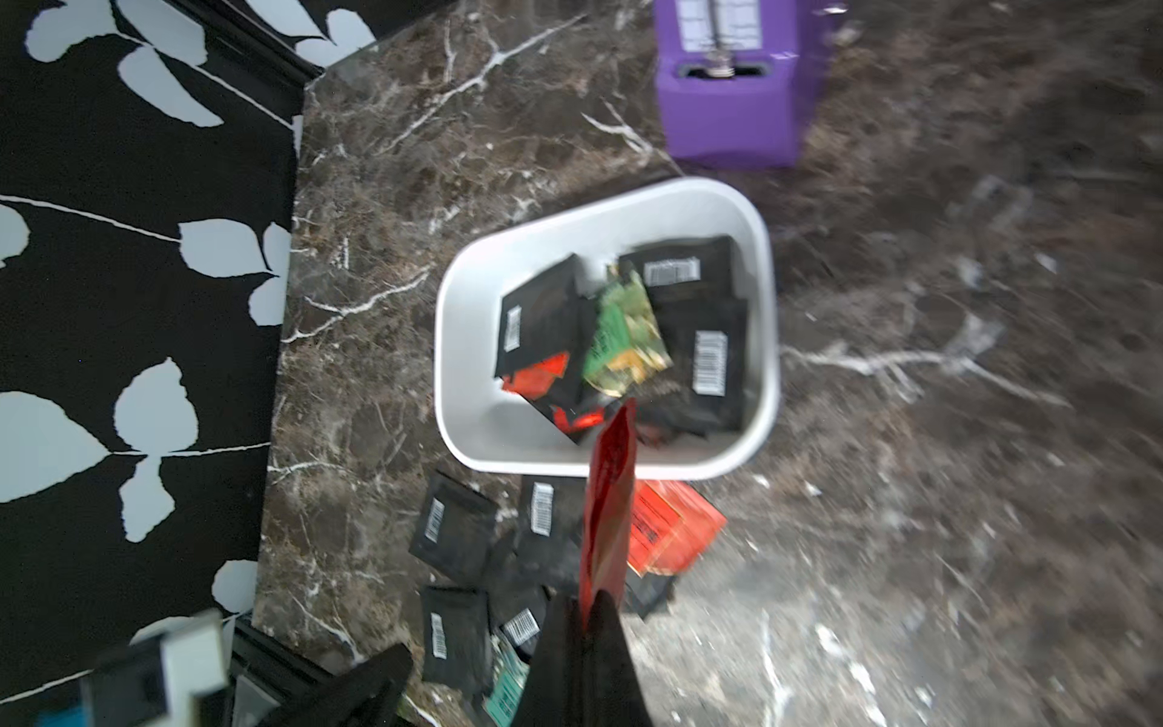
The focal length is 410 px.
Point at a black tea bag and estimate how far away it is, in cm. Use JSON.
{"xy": [458, 513], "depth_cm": 38.0}
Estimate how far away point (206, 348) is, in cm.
52.1
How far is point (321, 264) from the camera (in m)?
0.53
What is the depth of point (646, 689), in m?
0.29
